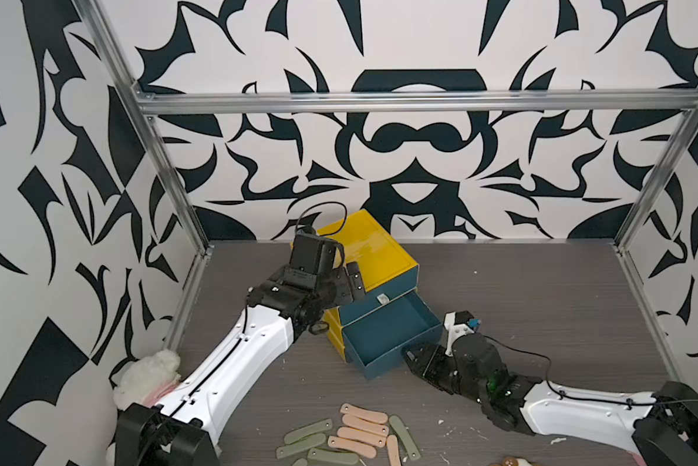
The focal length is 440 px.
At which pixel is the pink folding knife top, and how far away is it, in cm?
(361, 411), 91.3 cm
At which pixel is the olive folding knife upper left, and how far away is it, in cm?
(296, 433), 88.5 cm
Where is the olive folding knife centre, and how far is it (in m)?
(329, 456), 0.864 m
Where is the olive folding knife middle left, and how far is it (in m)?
(317, 440), 0.877 m
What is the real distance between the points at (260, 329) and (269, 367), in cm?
5.4
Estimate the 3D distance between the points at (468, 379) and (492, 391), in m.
0.041
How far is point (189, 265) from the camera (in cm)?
124.4
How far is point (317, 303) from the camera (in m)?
0.628
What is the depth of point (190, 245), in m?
1.237
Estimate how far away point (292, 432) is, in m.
0.889
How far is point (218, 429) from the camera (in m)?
0.470
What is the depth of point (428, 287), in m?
1.221
